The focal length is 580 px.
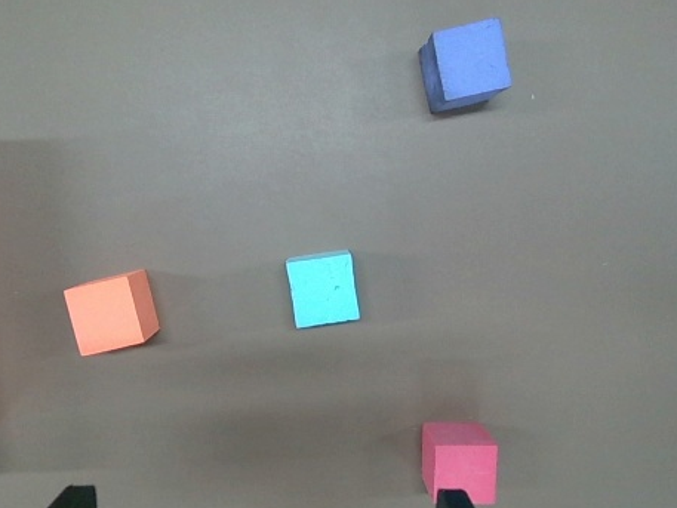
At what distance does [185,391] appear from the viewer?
1.865 feet

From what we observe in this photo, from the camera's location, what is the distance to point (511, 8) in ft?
1.840

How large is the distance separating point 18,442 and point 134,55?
40.6cm

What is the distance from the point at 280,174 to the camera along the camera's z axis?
55.9 centimetres

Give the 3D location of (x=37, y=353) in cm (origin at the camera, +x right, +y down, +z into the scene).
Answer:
(-30.4, 10.0, 55.6)

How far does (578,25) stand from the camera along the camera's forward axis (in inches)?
22.29

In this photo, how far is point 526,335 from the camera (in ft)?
1.922

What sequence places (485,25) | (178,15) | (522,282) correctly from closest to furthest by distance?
(485,25), (178,15), (522,282)

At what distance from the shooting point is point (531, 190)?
57.5 cm

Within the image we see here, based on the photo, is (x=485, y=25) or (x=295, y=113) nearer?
(x=485, y=25)

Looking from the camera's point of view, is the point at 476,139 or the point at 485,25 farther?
the point at 476,139

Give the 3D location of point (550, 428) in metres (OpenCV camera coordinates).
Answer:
(0.218, 0.181, 0.595)

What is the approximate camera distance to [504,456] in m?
0.594

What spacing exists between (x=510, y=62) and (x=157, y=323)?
16.69 inches

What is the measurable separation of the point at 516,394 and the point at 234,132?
1.263ft

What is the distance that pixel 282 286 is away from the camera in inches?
22.32

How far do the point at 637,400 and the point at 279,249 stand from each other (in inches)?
15.72

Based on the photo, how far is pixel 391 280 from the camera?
57.3cm

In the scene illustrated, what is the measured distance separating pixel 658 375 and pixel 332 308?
353mm

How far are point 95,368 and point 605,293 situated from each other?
1.701ft

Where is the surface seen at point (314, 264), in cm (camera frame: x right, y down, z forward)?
(-2.1, 1.0, 50.5)

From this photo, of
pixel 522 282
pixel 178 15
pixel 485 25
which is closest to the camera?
pixel 485 25

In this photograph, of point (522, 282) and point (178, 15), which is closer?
point (178, 15)
